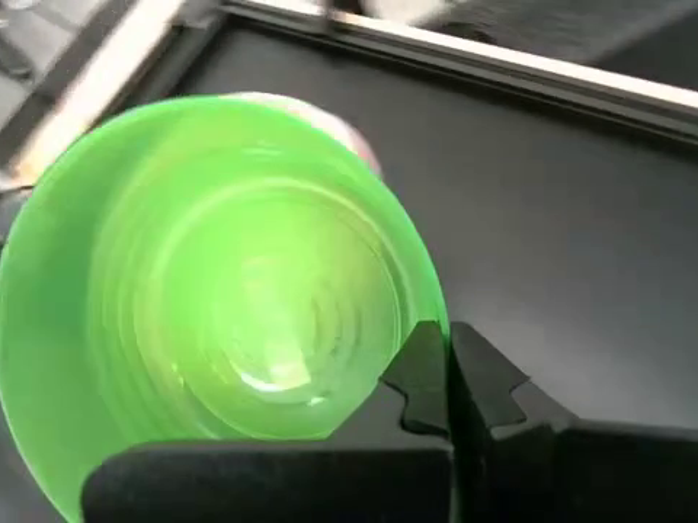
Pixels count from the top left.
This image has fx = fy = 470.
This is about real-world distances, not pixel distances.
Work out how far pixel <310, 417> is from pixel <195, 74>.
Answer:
0.526 m
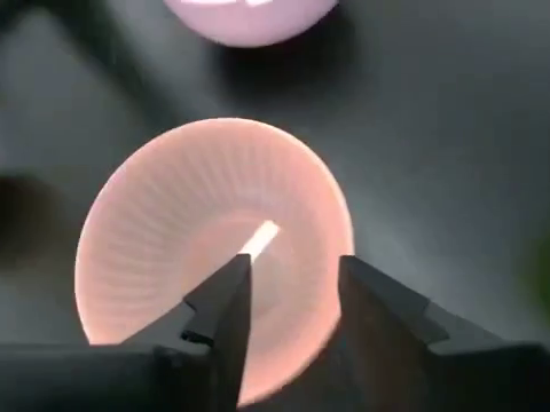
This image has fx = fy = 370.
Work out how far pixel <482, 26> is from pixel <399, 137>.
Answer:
0.131 m
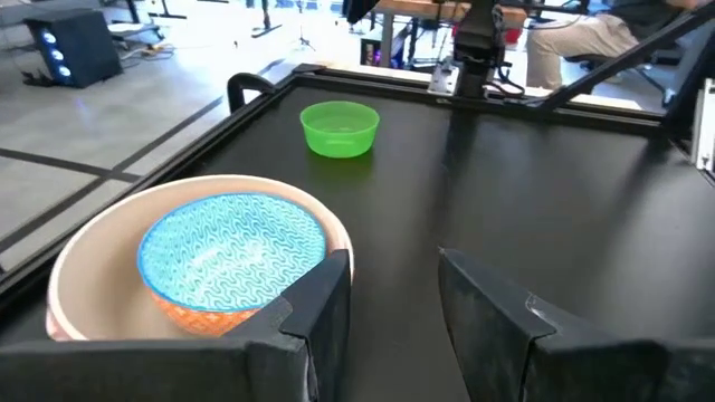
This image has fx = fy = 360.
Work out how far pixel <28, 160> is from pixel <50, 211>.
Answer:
0.671 m
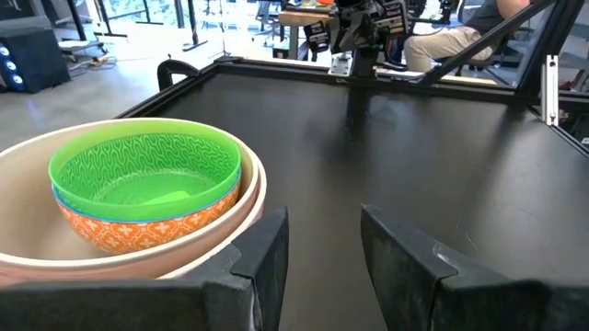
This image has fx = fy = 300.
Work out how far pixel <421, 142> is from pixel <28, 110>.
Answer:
3.495 m
